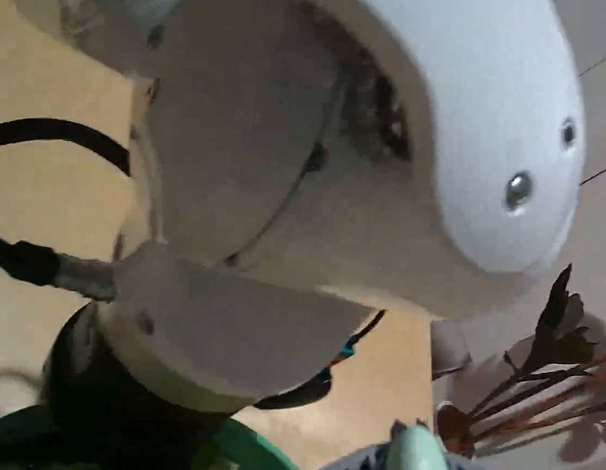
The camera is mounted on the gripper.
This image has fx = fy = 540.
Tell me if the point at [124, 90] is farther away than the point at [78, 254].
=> Yes
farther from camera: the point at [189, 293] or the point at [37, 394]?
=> The point at [37, 394]
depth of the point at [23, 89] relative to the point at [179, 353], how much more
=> 28 cm
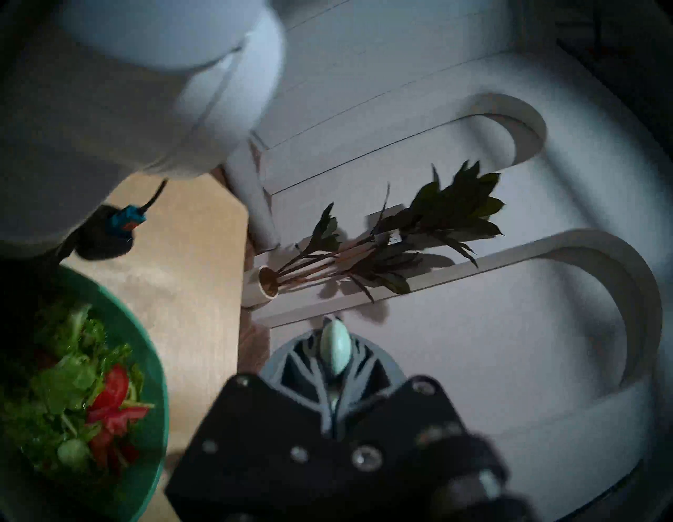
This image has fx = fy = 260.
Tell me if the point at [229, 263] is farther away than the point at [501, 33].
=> No
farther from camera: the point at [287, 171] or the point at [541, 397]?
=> The point at [287, 171]
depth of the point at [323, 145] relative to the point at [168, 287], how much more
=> 181 cm
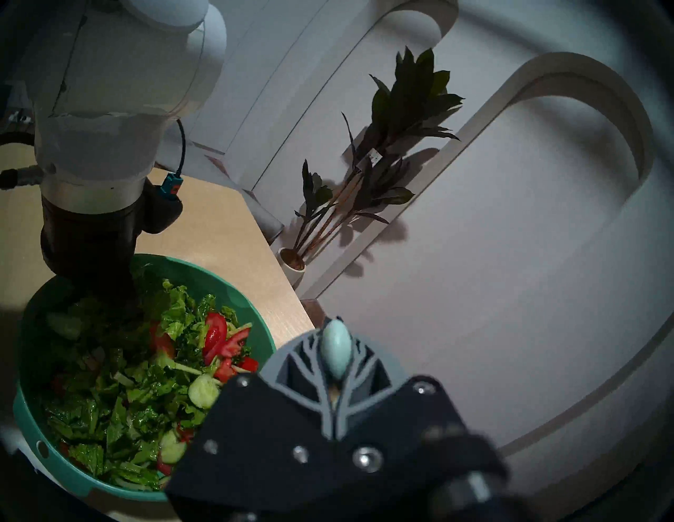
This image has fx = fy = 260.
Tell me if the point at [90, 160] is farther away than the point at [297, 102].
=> No
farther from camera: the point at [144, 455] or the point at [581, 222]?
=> The point at [581, 222]
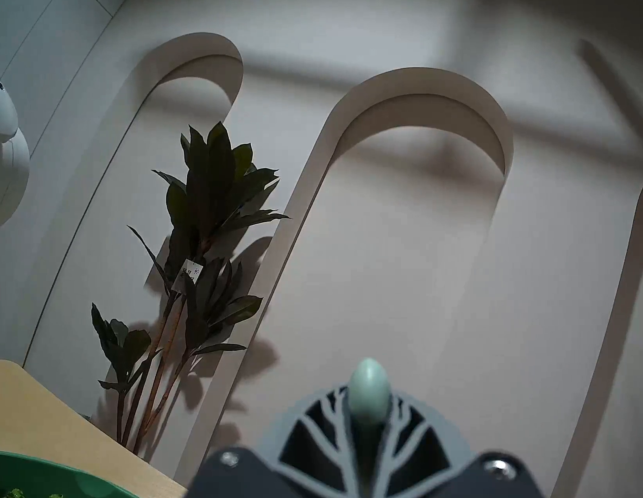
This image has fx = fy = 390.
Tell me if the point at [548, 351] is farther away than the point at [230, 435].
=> No
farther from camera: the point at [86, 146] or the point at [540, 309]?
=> The point at [86, 146]
